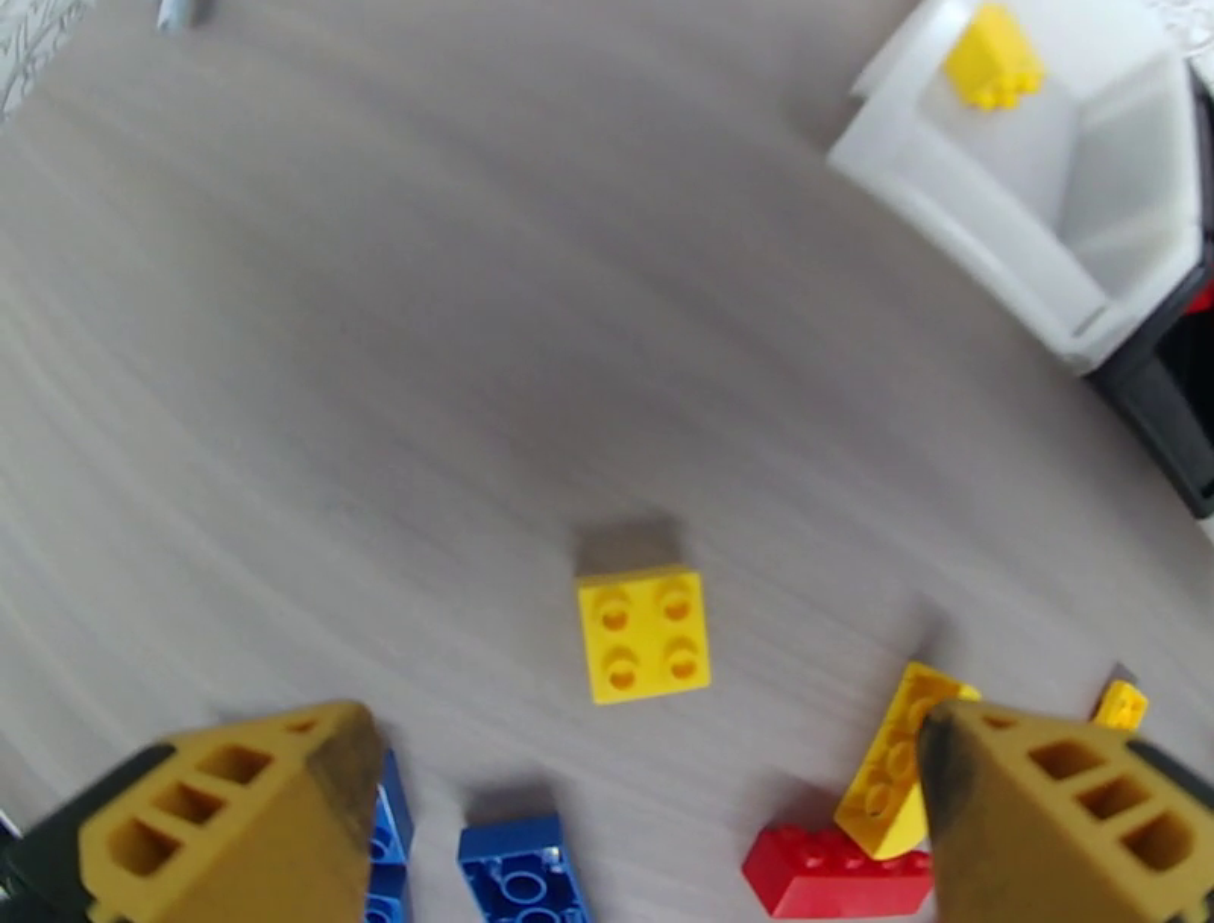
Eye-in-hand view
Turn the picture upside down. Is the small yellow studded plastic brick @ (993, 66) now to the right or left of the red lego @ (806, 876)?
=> left
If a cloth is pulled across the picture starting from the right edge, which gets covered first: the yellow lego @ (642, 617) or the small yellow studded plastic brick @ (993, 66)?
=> the small yellow studded plastic brick
